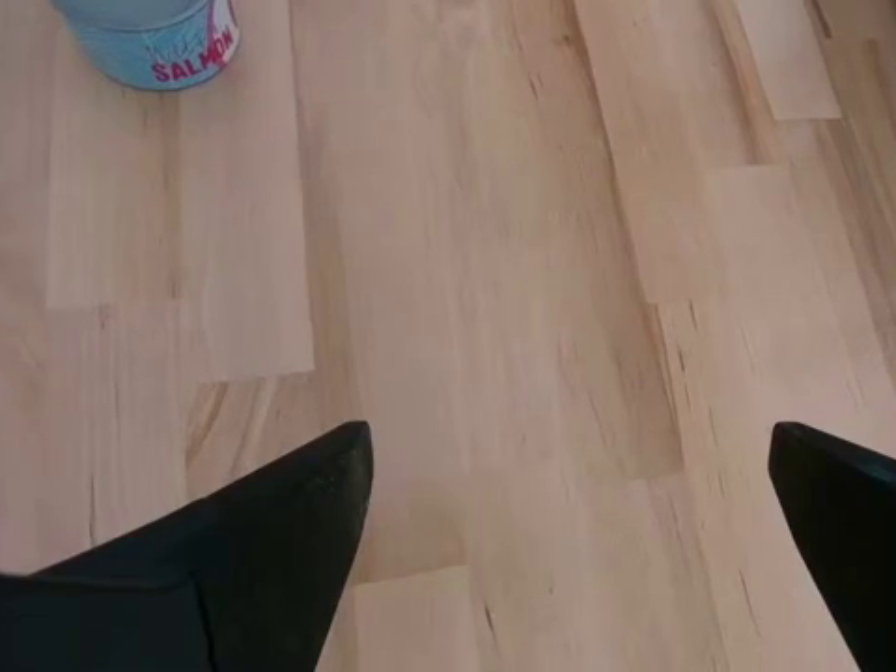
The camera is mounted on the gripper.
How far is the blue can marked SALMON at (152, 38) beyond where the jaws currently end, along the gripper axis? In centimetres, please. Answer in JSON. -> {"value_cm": 15.6}
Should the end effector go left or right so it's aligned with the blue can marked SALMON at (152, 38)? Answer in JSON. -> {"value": "left"}
